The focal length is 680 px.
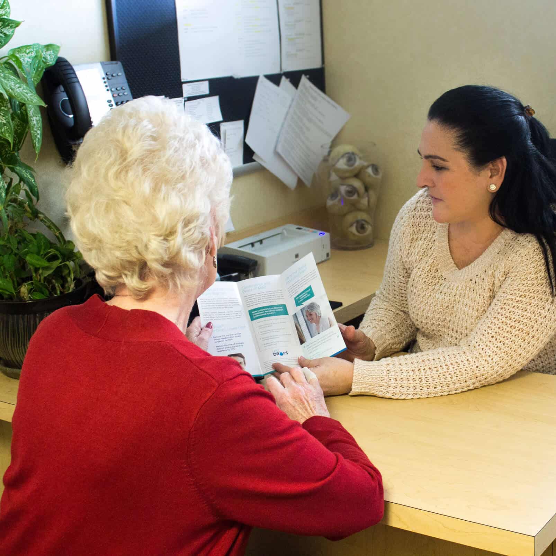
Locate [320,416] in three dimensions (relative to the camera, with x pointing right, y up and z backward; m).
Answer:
(0.07, -0.23, -1.14)

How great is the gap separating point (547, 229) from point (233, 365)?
84 centimetres

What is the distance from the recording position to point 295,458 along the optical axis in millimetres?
888

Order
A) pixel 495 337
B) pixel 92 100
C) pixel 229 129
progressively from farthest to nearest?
pixel 229 129 > pixel 92 100 > pixel 495 337

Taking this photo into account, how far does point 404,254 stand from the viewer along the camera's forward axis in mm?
1690

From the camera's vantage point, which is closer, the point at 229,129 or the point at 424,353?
the point at 424,353

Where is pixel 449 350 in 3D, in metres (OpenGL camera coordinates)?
(0.35, -0.15, -1.41)

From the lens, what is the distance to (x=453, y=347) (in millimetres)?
1433

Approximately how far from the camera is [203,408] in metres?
0.84

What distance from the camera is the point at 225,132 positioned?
2238mm

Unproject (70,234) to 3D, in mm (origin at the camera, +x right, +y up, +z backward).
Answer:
(-547, 115, -1803)

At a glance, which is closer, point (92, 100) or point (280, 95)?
point (92, 100)

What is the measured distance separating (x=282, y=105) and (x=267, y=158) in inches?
8.1

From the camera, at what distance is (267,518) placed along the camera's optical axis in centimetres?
89

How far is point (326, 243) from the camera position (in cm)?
235

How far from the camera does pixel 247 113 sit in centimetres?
231

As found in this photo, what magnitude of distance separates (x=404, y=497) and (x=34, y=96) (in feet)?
3.28

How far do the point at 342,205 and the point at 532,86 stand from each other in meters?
0.74

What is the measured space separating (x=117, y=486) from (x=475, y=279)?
0.95m

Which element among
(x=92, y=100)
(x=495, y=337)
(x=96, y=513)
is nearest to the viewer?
(x=96, y=513)

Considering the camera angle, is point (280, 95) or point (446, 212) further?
point (280, 95)

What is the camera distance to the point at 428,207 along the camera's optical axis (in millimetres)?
1669

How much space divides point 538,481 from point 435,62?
172 centimetres
